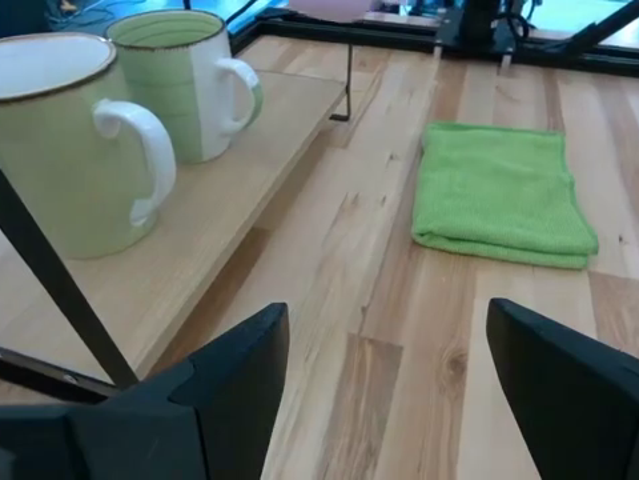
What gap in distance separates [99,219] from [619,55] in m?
0.77

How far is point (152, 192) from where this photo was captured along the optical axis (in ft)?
0.91

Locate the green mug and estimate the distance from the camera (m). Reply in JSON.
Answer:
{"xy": [184, 80], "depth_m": 0.323}

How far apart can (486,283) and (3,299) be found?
33.9cm

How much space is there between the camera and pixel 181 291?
0.28 metres

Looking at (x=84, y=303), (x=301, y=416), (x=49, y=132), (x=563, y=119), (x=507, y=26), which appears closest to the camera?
(x=84, y=303)

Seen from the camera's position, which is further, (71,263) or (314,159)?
(314,159)

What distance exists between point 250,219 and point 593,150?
408 mm

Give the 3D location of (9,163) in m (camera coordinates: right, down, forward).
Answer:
(-0.170, -0.042, 0.247)

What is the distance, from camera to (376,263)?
14.12 inches

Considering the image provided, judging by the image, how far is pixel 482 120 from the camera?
533 mm

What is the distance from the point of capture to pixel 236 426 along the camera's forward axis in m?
0.07

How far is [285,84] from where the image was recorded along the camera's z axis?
511mm

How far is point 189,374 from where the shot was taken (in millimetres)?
69

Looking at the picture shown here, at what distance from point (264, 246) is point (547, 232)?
24.4 cm

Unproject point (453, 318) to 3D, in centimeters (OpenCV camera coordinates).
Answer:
(10.0, 5.8, 31.6)

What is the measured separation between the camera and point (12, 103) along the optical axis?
0.729ft

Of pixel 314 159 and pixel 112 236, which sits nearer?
pixel 112 236
